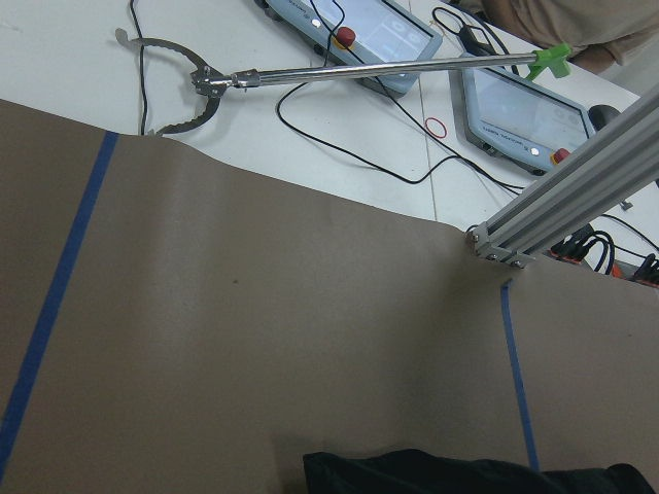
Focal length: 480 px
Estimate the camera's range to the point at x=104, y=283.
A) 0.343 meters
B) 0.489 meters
A

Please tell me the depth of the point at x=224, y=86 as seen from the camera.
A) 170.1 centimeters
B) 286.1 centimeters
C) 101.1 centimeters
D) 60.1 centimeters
D

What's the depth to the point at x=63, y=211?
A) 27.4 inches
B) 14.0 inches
B

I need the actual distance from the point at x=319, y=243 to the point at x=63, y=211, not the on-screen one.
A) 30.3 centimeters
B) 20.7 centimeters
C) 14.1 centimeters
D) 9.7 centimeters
B

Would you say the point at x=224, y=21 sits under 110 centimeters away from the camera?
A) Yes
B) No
A

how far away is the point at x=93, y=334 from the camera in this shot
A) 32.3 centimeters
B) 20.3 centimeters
A

